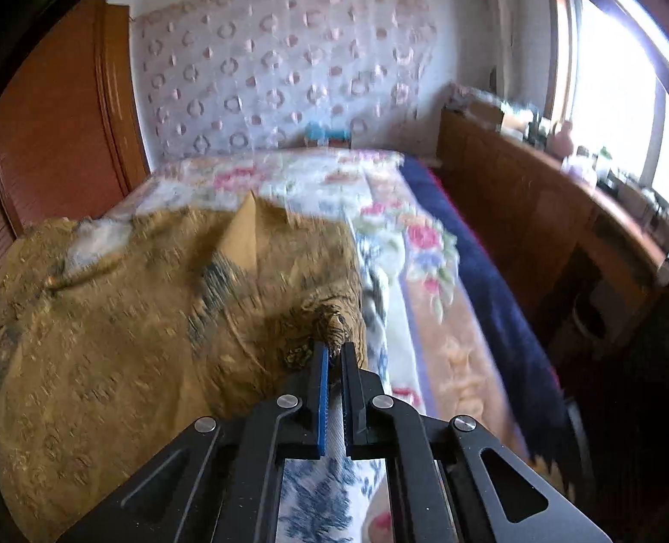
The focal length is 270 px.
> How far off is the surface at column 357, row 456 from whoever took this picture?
6cm
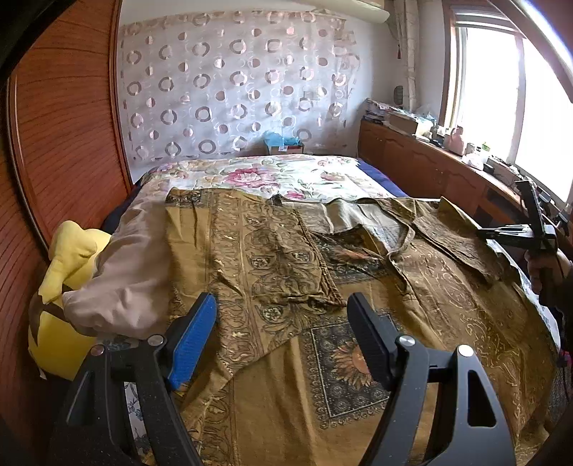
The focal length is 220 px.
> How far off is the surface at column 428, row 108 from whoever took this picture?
145cm
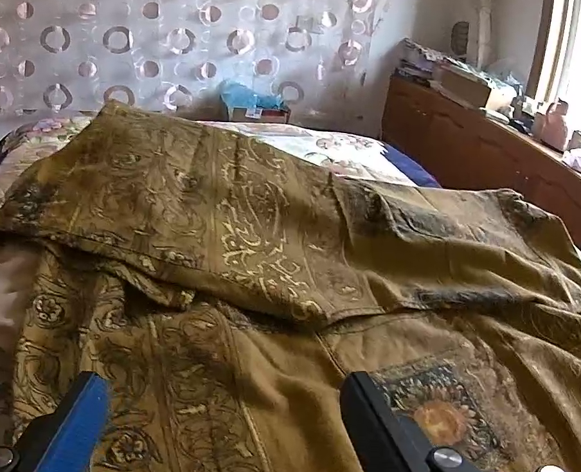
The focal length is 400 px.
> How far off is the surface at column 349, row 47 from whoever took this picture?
204cm
